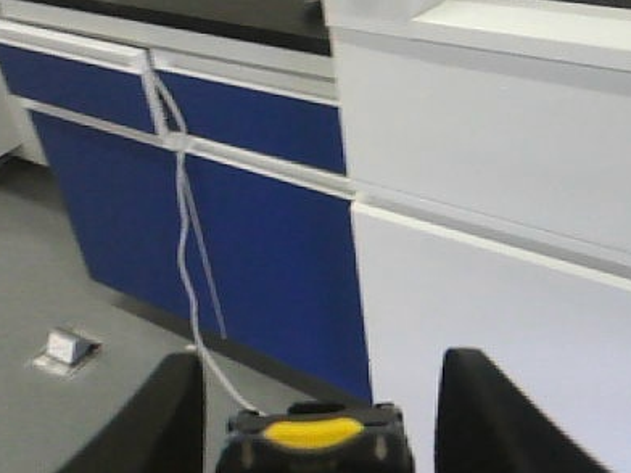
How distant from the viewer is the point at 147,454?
88mm

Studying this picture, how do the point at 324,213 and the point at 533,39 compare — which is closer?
the point at 533,39

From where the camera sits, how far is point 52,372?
168.4 centimetres

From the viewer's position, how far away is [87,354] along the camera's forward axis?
1.711 metres

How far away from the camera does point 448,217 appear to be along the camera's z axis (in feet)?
2.872

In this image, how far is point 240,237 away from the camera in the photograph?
1.348m

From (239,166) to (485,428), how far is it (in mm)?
1136

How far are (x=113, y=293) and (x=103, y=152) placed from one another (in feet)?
1.722

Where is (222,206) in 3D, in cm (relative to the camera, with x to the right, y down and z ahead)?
(-15.5, -5.0, 132.7)

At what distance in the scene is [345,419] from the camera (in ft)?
0.457

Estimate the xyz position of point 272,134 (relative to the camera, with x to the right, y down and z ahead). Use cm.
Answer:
(-5.4, -12.8, 99.4)

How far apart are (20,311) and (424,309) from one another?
1225 millimetres

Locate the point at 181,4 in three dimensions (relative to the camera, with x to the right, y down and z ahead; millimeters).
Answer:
(-170, -295, 1002)

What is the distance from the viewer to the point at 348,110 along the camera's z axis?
0.790 meters

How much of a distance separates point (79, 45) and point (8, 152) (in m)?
1.241

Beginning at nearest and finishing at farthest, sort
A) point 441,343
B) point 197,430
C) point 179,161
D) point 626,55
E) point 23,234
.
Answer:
point 197,430, point 626,55, point 441,343, point 179,161, point 23,234

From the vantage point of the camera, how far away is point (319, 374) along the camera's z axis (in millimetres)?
1461

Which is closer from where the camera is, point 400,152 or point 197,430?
point 197,430

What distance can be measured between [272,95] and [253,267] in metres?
0.485

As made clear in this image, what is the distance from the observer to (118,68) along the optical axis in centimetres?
124.3

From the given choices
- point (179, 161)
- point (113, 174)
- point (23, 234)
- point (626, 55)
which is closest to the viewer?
point (626, 55)

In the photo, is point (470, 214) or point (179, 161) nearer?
point (470, 214)

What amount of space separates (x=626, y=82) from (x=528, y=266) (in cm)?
24.1
